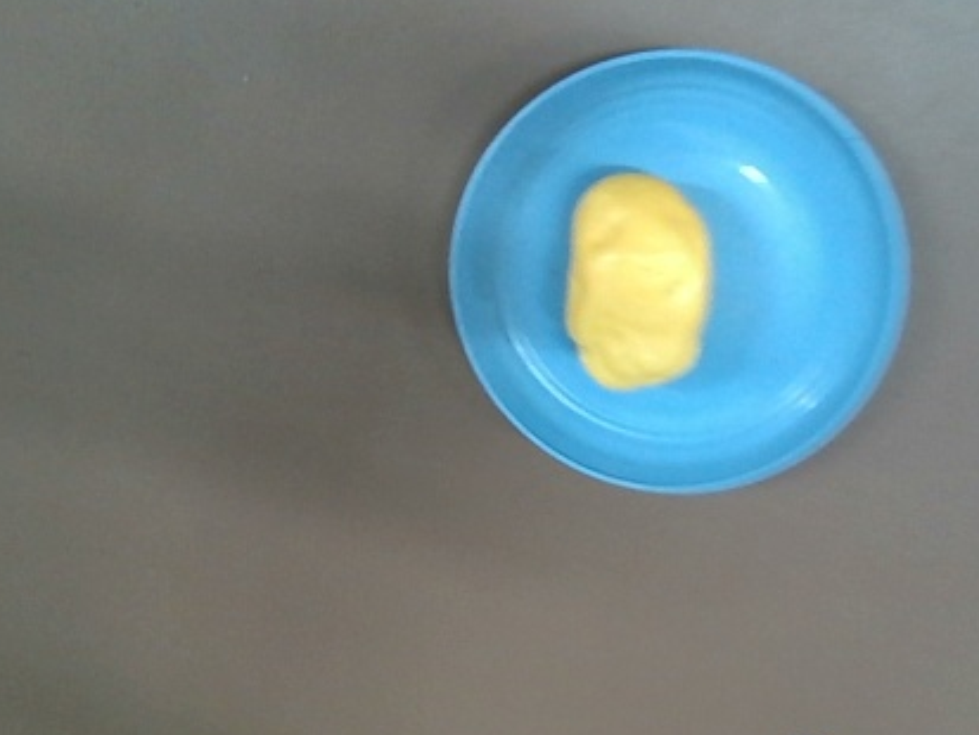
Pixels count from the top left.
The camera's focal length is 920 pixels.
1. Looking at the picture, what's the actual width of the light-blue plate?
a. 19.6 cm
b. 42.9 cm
a
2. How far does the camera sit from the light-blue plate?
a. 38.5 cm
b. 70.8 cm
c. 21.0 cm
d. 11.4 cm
a
